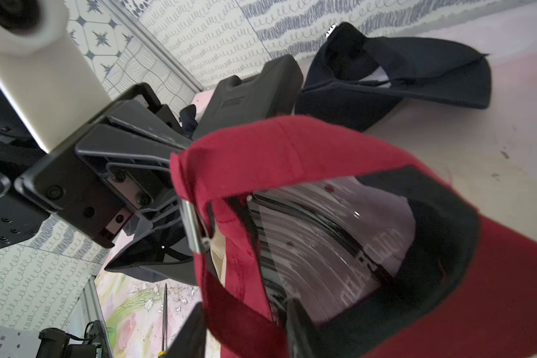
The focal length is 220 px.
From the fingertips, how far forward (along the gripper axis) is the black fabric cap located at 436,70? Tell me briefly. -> About 23cm.
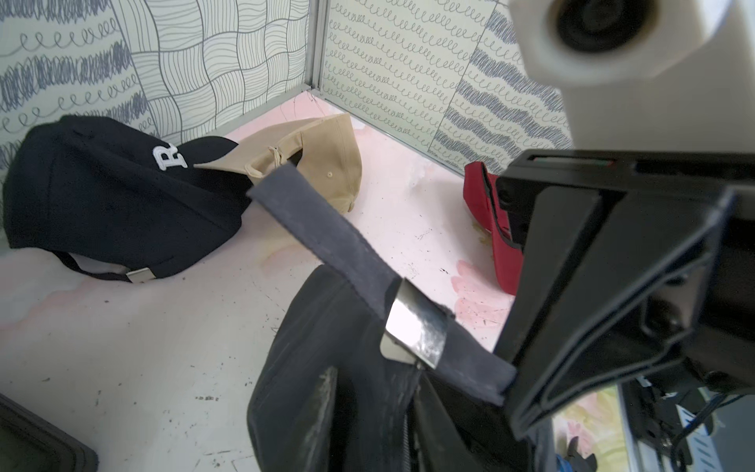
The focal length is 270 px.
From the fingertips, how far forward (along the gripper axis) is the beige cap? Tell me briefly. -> About 35cm.
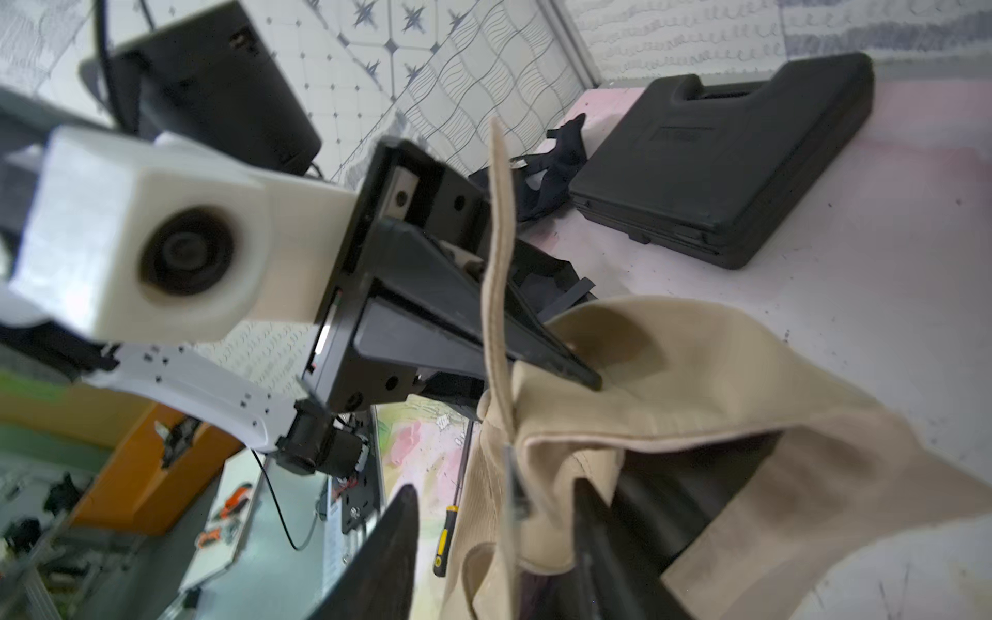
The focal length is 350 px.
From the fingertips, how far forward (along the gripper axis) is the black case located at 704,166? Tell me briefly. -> About 29cm.
